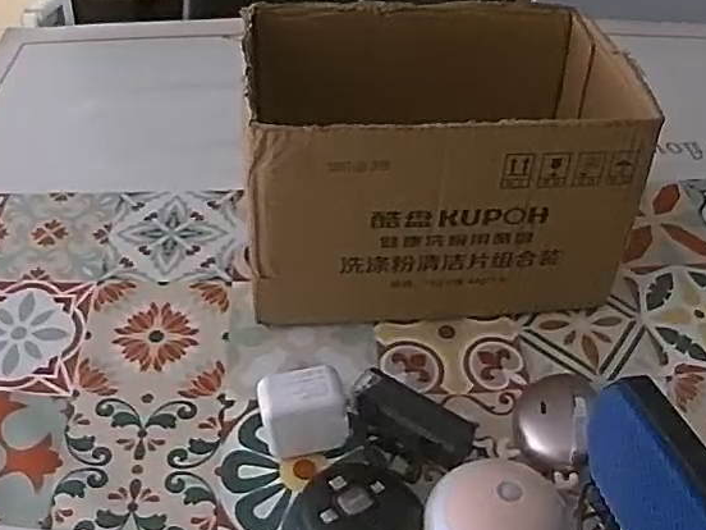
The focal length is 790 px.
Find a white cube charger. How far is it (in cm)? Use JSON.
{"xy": [305, 411], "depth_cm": 38.7}
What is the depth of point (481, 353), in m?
0.461
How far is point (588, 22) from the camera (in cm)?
49.5
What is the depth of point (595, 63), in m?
0.486
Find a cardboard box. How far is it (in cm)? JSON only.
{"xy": [432, 158], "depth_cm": 40.2}
